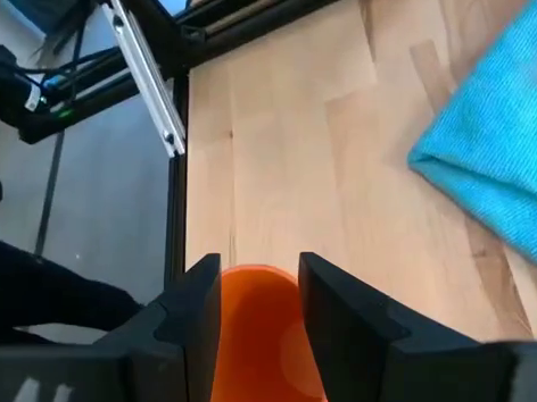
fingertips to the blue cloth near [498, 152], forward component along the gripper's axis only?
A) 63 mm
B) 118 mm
B
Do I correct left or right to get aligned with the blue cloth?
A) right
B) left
A
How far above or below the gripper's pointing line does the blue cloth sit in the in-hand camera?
9 mm up
